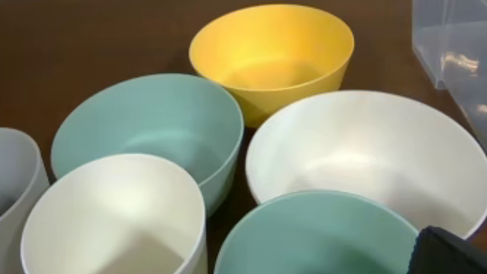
- Say whether the white bowl at (366,144) is less than 5.4 inches from the pincer tips. (yes/no)
- no
